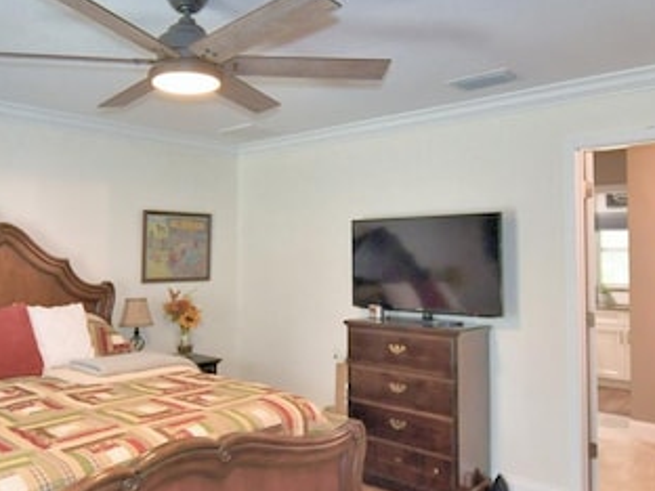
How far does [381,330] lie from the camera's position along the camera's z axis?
406 centimetres

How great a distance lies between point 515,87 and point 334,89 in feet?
3.52

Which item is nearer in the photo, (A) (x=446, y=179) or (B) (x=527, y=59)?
(B) (x=527, y=59)

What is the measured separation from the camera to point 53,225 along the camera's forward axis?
4177mm

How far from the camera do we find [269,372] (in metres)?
5.32

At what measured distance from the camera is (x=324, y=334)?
4980 mm

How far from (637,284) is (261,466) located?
4.11 meters

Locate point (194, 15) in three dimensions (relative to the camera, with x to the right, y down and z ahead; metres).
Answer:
(-0.56, -0.95, 2.43)

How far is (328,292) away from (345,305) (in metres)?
0.18

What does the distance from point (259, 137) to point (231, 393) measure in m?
2.76

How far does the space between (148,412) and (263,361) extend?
9.16ft

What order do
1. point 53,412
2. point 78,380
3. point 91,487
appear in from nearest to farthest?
point 91,487, point 53,412, point 78,380

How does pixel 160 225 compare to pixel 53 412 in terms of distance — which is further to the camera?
pixel 160 225

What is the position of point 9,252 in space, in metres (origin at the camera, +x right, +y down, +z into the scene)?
(-2.16, 0.05, 3.83)

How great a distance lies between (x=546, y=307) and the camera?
390 centimetres

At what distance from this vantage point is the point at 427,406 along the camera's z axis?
3.83 meters

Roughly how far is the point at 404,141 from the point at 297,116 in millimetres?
803

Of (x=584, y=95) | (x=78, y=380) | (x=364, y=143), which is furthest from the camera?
(x=364, y=143)

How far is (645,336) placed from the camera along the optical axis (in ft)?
17.7

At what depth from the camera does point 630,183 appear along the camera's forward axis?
5477 millimetres

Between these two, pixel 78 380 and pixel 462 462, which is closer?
pixel 78 380

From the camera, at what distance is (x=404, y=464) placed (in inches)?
155

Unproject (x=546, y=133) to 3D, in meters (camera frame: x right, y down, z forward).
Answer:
(1.31, -0.69, 3.90)
